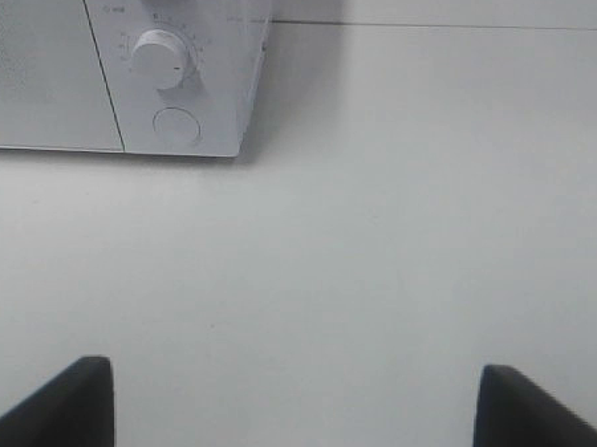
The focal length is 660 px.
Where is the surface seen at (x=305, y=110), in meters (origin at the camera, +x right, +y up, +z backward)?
(0.006, 0.099, -0.586)

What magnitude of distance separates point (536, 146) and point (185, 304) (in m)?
0.312

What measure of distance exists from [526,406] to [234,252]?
0.378 m

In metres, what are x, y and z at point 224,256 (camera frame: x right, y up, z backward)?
(-0.052, -0.024, -0.470)

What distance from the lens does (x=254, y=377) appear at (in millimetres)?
400

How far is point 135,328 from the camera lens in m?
0.428

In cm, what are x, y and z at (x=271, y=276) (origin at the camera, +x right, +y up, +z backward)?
(-1.9, -3.7, -45.5)

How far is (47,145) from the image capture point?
21.04 inches

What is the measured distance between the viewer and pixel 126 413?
1.268 ft

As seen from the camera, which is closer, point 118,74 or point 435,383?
point 435,383

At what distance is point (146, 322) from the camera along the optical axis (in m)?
0.431

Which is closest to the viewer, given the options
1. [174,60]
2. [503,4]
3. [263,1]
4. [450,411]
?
[450,411]

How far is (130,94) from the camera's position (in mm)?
492

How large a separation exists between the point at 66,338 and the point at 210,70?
0.677 ft

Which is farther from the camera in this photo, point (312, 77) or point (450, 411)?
point (312, 77)

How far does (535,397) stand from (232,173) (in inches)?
17.40

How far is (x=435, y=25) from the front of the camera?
67.8 centimetres

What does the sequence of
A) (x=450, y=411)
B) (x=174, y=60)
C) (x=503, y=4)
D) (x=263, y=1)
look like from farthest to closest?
(x=503, y=4) > (x=263, y=1) > (x=174, y=60) > (x=450, y=411)

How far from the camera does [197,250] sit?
474mm

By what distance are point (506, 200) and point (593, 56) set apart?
229 mm

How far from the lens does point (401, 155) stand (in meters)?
0.541

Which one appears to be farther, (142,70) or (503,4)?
(503,4)

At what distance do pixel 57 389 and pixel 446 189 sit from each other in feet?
1.439
